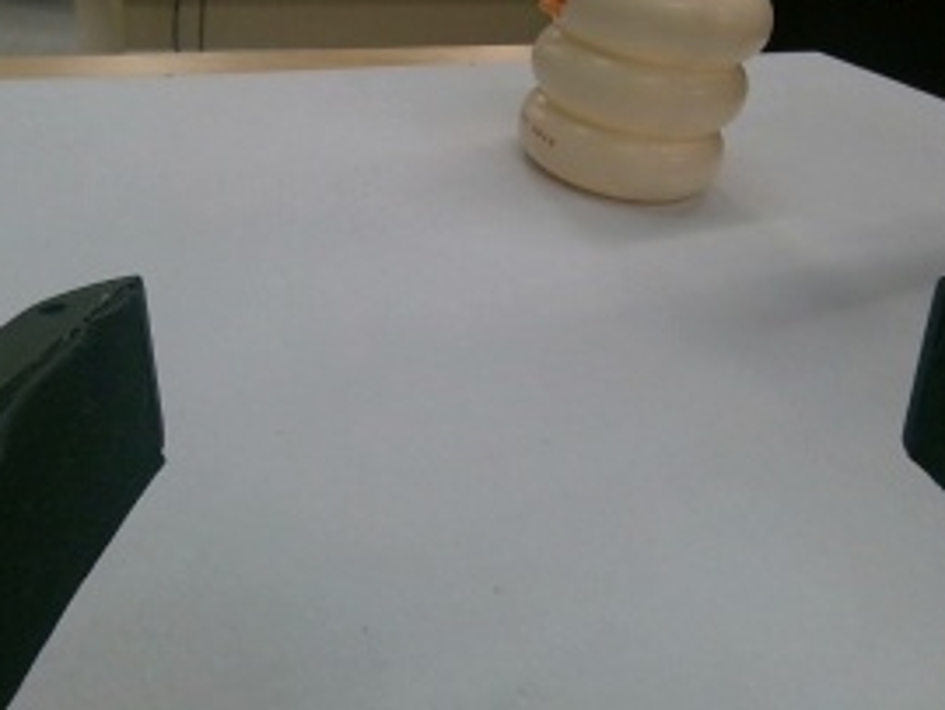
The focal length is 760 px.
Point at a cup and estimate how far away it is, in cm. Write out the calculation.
Location: (649, 78)
Edge pixels: (534, 50), (745, 103)
Size in pixels = sqrt((745 - 534)**2 + (103 - 50)**2) = 218 px
Real size ~ 10.0 cm
Distance from the camera = focal length * real size / size in pixels = 760 * 10.0 / 218 = 34.9 cm
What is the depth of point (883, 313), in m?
0.313
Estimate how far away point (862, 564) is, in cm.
19.8
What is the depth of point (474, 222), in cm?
32.5
